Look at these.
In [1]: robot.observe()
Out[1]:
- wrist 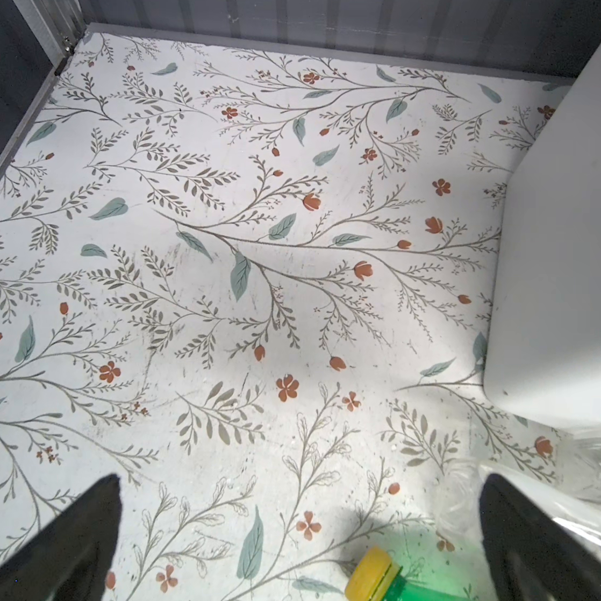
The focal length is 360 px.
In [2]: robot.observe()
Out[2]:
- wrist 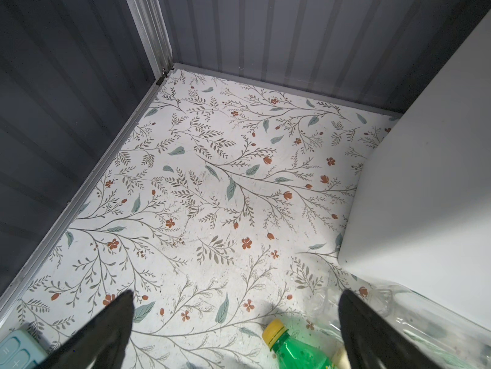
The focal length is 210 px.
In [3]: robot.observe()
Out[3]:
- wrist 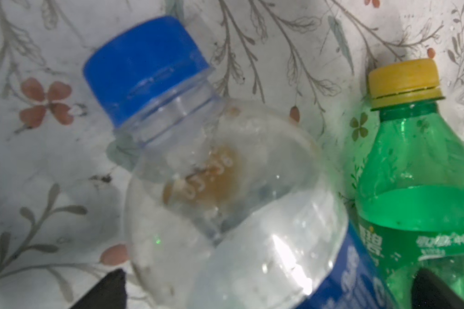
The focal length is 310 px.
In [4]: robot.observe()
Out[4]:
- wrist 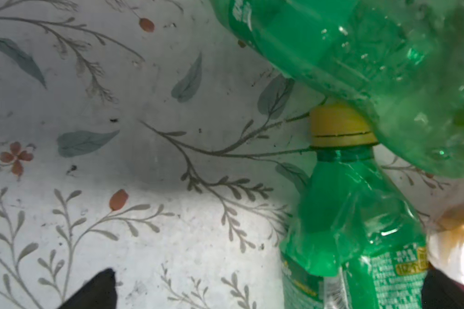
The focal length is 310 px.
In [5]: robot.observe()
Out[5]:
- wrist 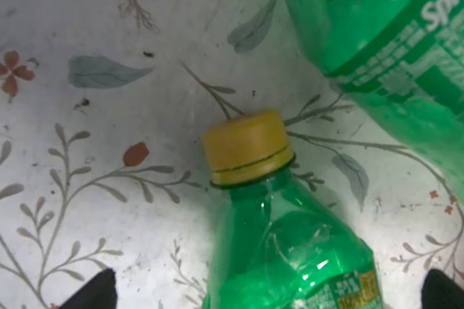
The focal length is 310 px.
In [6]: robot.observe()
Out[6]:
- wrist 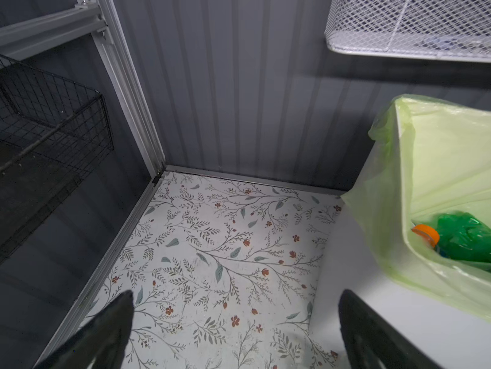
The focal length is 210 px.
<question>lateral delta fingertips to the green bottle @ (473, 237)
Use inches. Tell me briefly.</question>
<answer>Estimate: 12.6 inches right.</answer>
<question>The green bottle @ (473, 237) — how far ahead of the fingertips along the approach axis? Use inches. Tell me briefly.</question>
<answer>Roughly 6.0 inches ahead of the tips.</answer>
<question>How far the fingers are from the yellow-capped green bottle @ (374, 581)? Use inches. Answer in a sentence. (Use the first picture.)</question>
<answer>It measures 5.4 inches.</answer>
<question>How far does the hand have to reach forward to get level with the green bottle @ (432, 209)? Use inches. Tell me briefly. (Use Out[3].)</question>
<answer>Approximately 1.2 inches.</answer>
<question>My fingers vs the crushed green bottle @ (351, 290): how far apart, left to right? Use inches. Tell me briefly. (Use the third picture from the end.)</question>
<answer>Close to 1.3 inches right.</answer>
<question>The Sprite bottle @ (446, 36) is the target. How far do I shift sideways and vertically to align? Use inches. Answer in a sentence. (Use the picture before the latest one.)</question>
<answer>The offset is 1.6 inches right and 2.8 inches up.</answer>
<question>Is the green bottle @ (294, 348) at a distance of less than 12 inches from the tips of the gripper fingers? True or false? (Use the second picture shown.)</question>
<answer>True</answer>
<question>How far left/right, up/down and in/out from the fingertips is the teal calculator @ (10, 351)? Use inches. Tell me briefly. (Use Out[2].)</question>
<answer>Roughly 10.7 inches left, 7.6 inches down and 3.2 inches forward.</answer>
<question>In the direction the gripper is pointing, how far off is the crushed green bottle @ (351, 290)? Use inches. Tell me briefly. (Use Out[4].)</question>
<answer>Estimated 0.6 inches.</answer>
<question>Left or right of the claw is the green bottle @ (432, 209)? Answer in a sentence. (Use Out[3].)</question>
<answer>I'd say right.</answer>
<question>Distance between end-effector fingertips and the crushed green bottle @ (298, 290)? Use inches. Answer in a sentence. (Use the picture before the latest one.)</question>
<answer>It's 0.4 inches.</answer>
